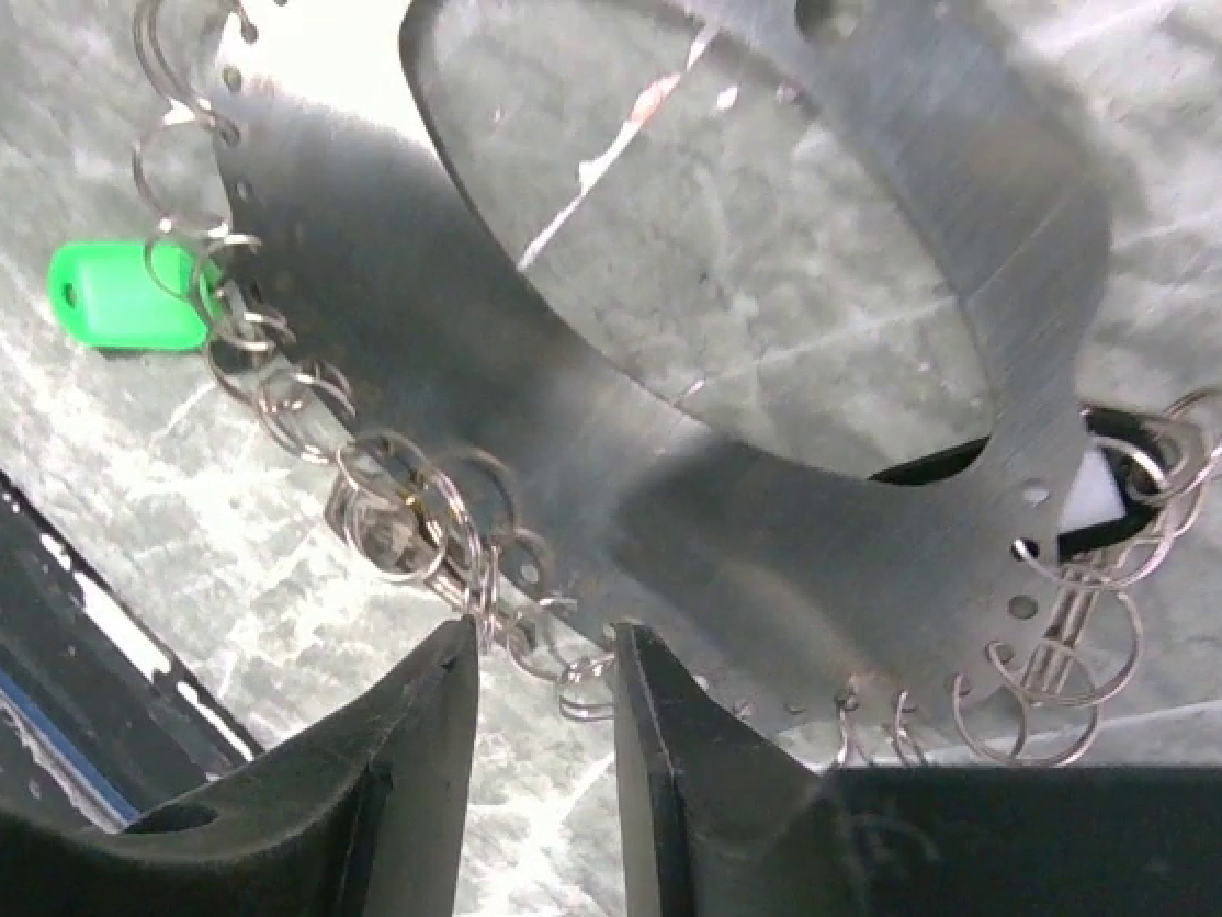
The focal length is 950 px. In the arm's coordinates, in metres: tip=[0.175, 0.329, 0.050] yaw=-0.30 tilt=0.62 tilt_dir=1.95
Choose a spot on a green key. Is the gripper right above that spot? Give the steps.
Green key: pixel (117, 312)
Going straight down, the gripper lands at: (628, 556)
Offset right in the image ≈ -0.117 m
Offset up in the image ≈ 0.037 m
Image right, in the arm's axes = (cos(yaw), sin(yaw)) = (cos(-0.30), sin(-0.30)) = (0.955, -0.296)
Image up, in the arm's axes = (-sin(yaw), cos(yaw)) = (0.296, 0.955)
Move = offset right · image right + offset up · image up = -0.117 · (0.955, -0.296) + 0.037 · (0.296, 0.955) = (-0.101, 0.070) m
Goal = tip + move = (0.175, 0.329) + (-0.101, 0.070) = (0.074, 0.399) m
Distance to move = √((-0.101)² + 0.070²) = 0.123 m
Lined up (within 0.02 m)? 0.123 ≥ 0.02, so no
